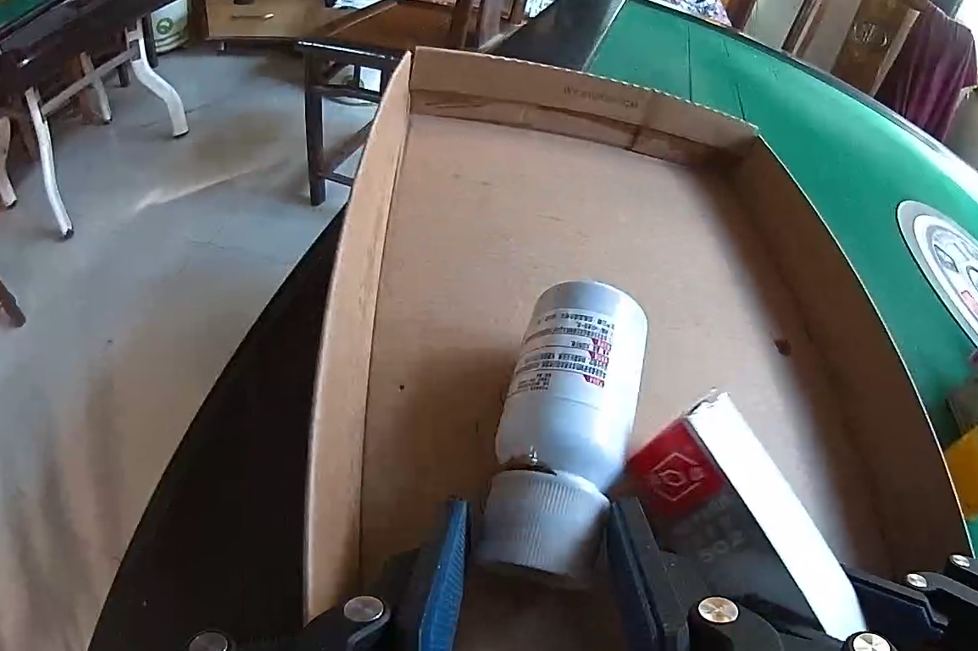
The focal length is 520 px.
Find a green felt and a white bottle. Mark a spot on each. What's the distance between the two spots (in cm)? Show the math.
Green felt: at (848, 155), depth: about 39.1 cm
White bottle: at (562, 442), depth: about 12.0 cm
Gap in the image plane: about 37.2 cm
Depth gap = 39.1 - 12.0 = 27.1 cm
Distance = sqrt(gap in the image plane^2 + depth gap^2) = sqrt(37.2^2 + 27.1^2) = 46.0 cm
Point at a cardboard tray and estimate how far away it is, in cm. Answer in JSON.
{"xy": [505, 178], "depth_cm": 22.3}
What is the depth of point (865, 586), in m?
0.12
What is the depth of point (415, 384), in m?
0.16
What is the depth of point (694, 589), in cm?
8.6
